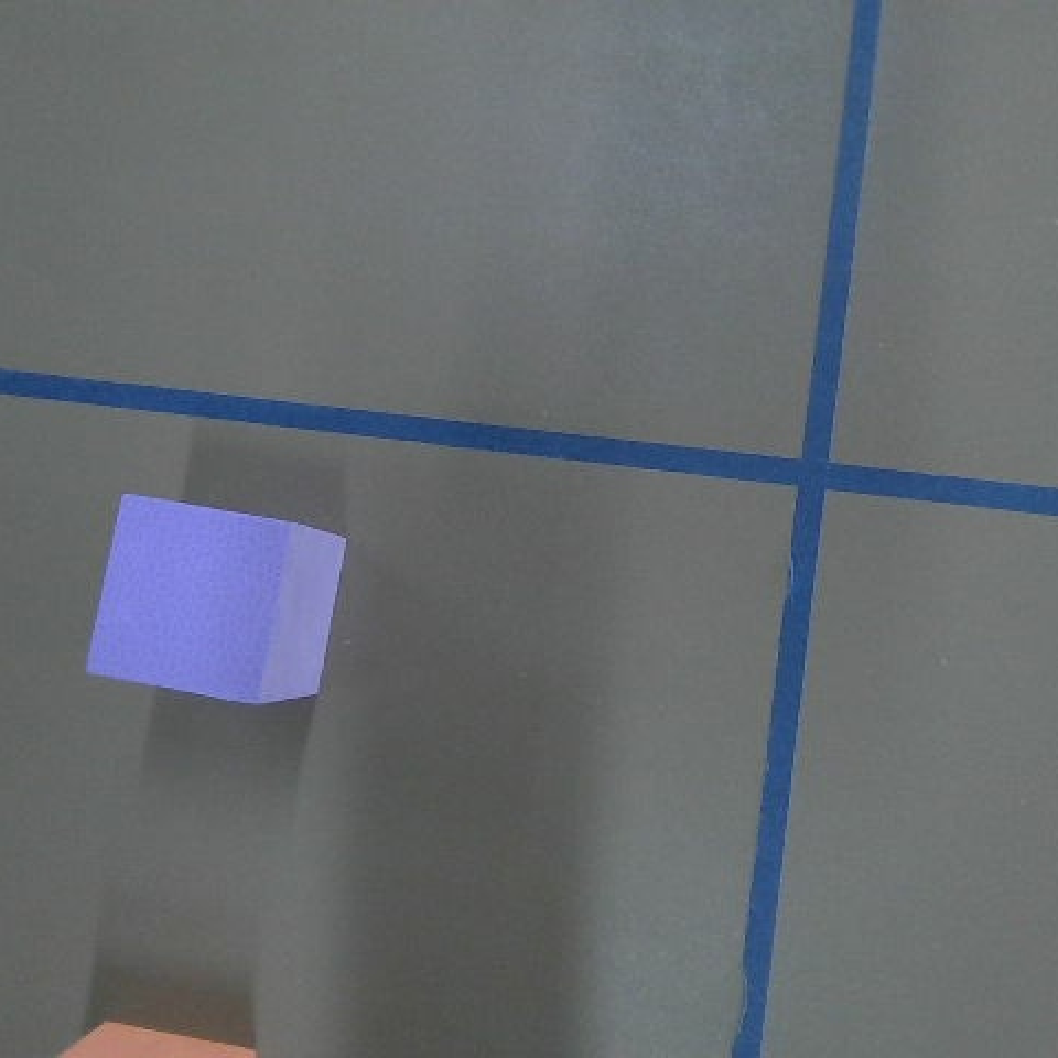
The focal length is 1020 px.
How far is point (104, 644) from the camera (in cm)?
33.5
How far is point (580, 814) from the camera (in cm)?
37.6
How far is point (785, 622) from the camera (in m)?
0.376
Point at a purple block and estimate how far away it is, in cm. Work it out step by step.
Pixel: (219, 596)
Opposite edges: (105, 581), (330, 625)
Span in the image = sqrt((330 - 105)^2 + (625 - 581)^2) = 229 px
True span ≈ 8.0 cm
Depth = focal length * true span / span in the image = 1020 * 8.0 / 229 = 35.6 cm
